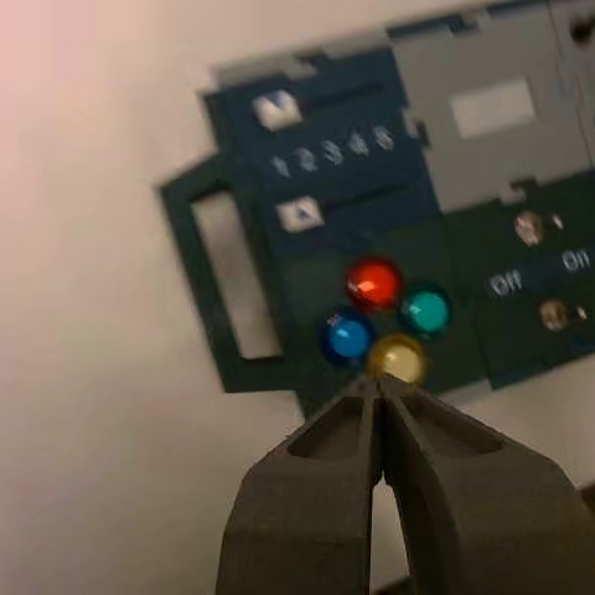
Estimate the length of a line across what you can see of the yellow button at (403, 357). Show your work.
Real span ≈ 3.2 cm
Opposite edges: (370, 351), (425, 362)
Span in the image = √((425 − 370)² + (362 − 351)²) = 56 px
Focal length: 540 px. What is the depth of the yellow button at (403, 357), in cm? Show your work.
Distance from the camera = focal length × real span / span in the image = 540 × 3.2 / 56 = 30.9 cm
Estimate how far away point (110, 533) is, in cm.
36.4
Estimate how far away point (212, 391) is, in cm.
37.1
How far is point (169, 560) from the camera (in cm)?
37.1
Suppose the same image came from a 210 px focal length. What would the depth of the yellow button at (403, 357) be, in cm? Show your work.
Distance from the camera = focal length × real span / span in the image = 210 × 3.2 / 56 = 12.0 cm
